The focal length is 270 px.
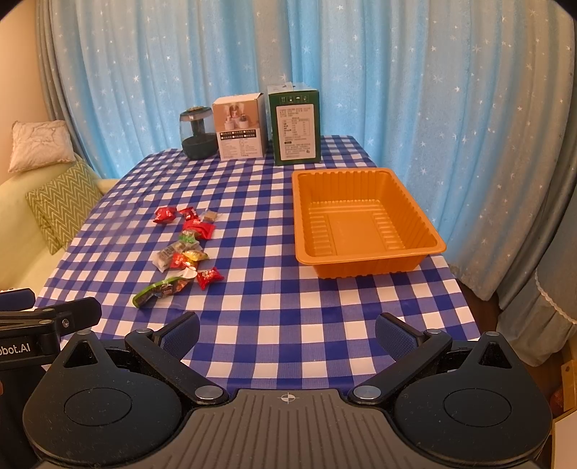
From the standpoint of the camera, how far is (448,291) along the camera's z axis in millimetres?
348

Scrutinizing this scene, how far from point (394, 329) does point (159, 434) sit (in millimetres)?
102

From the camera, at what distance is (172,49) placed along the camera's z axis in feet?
2.772

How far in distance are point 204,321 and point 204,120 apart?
0.664m

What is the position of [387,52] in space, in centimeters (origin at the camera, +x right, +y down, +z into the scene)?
(34.1, -63.8, 74.3)

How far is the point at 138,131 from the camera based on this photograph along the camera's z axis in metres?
1.109

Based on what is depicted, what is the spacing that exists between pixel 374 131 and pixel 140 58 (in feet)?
3.453

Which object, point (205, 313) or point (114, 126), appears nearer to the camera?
point (205, 313)

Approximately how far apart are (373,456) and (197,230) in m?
0.488

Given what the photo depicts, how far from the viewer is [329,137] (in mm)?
904

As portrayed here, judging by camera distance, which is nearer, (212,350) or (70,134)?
(212,350)

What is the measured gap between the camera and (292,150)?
0.689m

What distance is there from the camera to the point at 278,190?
605mm

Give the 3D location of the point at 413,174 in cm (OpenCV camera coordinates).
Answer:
(49.0, -24.0, 96.6)

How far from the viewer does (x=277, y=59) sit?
2.499 ft

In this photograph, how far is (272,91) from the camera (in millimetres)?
636

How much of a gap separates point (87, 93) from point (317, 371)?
5.411ft

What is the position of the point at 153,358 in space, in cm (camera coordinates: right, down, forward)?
(-3.9, 3.5, 6.4)

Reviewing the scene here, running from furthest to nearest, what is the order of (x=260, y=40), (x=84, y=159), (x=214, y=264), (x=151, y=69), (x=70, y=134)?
(x=84, y=159) → (x=70, y=134) → (x=151, y=69) → (x=260, y=40) → (x=214, y=264)

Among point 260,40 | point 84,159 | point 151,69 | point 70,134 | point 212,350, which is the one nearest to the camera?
point 212,350

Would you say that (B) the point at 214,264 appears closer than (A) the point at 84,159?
Yes

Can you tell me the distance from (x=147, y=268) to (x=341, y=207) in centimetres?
38.9

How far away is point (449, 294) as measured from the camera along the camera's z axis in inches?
13.54
